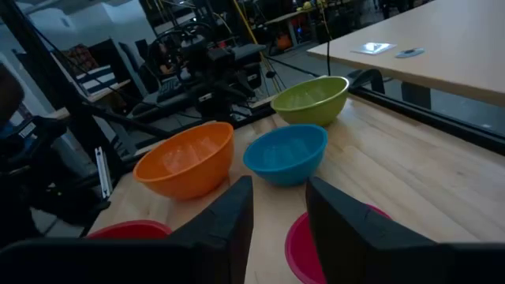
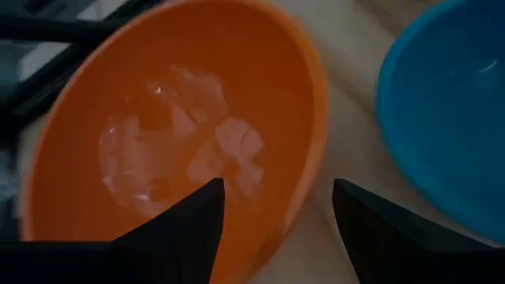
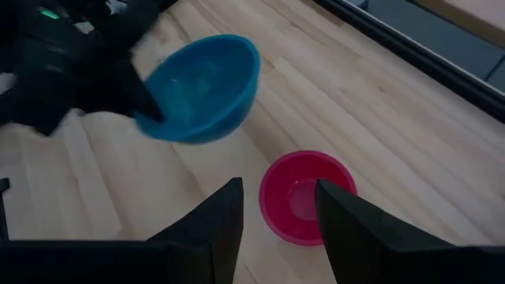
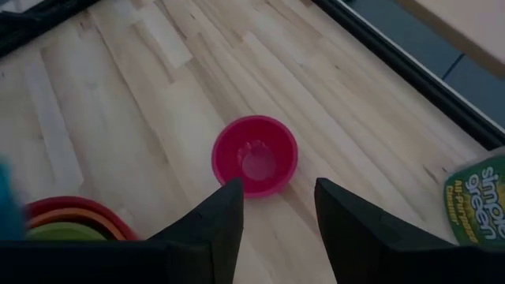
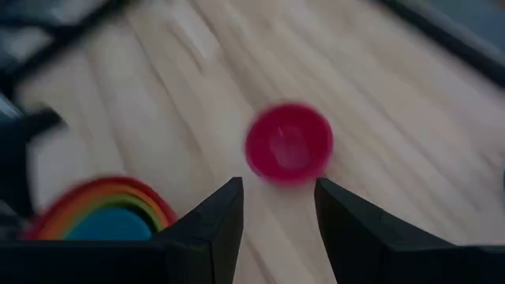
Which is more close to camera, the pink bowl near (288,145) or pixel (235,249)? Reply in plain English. It looks like pixel (235,249) is nearer.
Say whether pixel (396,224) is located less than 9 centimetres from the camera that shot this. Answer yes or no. Yes.
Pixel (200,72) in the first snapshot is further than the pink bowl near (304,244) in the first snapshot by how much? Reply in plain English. My estimate is 33.3 centimetres.
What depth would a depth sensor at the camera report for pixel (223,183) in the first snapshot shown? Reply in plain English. I'd estimate 53.7 centimetres.
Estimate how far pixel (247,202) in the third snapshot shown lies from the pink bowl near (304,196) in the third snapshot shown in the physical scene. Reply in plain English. Around 8.3 centimetres, point to point.
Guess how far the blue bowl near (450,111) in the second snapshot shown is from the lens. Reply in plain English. Looks like 17.5 centimetres.
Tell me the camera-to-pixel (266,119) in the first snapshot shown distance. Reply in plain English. Maybe 76.8 centimetres.
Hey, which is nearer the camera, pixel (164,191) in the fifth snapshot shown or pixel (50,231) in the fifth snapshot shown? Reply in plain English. That would be pixel (50,231) in the fifth snapshot shown.
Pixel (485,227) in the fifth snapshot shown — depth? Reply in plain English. Looks like 28.6 centimetres.
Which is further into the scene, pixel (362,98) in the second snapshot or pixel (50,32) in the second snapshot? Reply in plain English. Looks like pixel (50,32) in the second snapshot.
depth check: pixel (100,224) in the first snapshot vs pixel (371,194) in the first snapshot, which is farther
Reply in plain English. I'd go with pixel (100,224) in the first snapshot.
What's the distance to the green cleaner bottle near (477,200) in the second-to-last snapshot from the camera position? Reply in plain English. Maybe 26.4 centimetres.
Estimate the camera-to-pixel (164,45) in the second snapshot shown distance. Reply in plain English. Somewhere near 21.7 centimetres.
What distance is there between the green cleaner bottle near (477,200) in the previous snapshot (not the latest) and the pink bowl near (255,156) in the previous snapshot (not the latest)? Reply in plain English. Somewhere around 26.1 centimetres.
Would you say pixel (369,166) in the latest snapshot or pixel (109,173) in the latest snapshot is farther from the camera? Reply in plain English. Pixel (109,173) in the latest snapshot lies farther out.
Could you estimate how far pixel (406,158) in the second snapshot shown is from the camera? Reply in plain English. Depth: 12.6 centimetres.
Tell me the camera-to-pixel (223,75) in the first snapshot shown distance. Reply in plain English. Maybe 60.7 centimetres.
